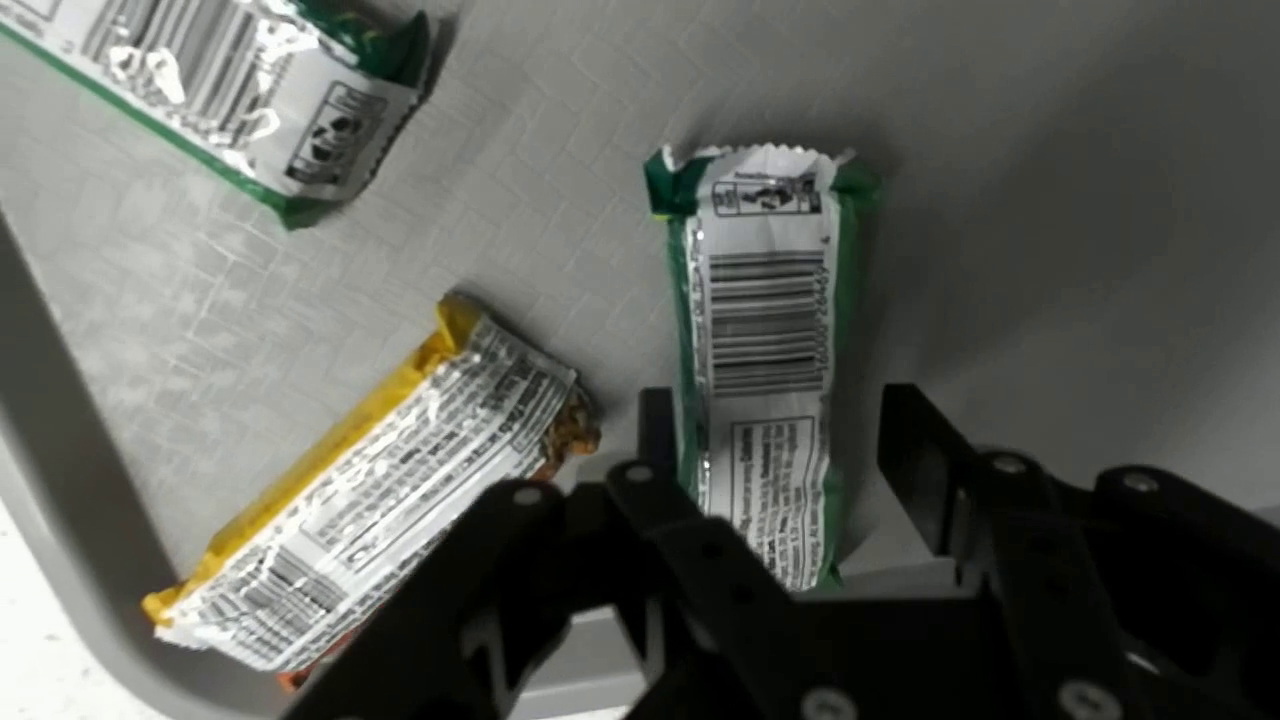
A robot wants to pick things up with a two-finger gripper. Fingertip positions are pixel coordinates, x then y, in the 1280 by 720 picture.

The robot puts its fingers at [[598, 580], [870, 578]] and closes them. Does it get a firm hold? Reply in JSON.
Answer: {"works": false, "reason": "misses"}

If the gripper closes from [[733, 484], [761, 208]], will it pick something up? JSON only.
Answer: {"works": false, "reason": "too_narrow"}

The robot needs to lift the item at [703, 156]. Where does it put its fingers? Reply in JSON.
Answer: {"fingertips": [[633, 359], [861, 360]]}

